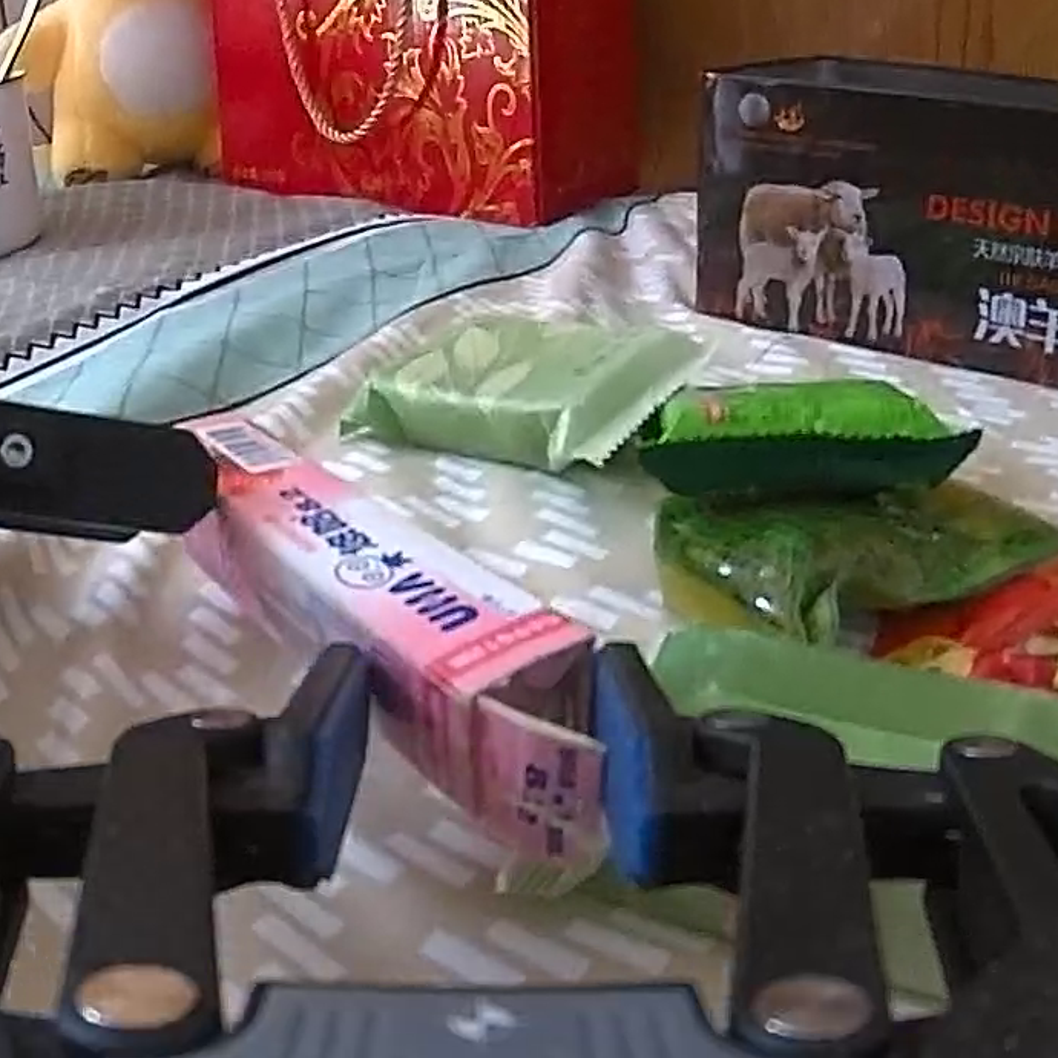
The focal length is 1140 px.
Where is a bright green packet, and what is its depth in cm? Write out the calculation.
Pixel: (810, 439)
Endpoints: (805, 382), (808, 496)
Span in pixels = sqrt((808 - 805)^2 + (496 - 382)^2) = 114 px
Physical span: about 2.5 cm
Depth = focal length * physical span / span in pixels = 1140 * 2.5 / 114 = 25.0 cm
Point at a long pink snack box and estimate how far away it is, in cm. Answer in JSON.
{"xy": [404, 620], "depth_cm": 14.2}
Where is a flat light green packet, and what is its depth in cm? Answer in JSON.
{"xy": [887, 696], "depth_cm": 16.6}
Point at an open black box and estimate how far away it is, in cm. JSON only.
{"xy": [994, 252], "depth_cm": 32.0}
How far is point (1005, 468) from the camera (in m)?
0.270
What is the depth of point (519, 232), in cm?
51.4
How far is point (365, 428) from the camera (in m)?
0.307
